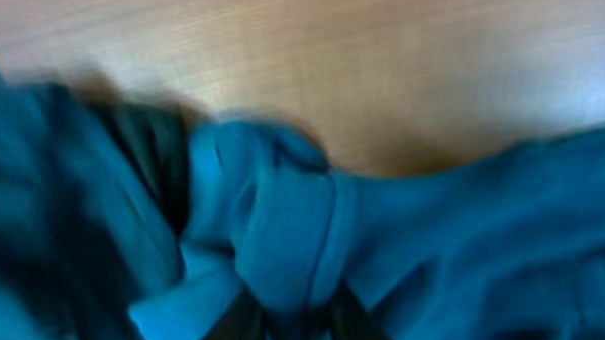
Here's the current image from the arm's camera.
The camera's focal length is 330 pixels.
What's the range from the camera to point (x=598, y=221), in cm?
=> approximately 21.1 cm
Which of point (x=70, y=321) and point (x=234, y=26) is at the greater distance from the camera?
=> point (x=234, y=26)
is the camera less than 53 cm away from point (x=422, y=73)
=> yep
From the camera's viewpoint, is point (x=345, y=293) closer in than point (x=331, y=160)?
=> yep
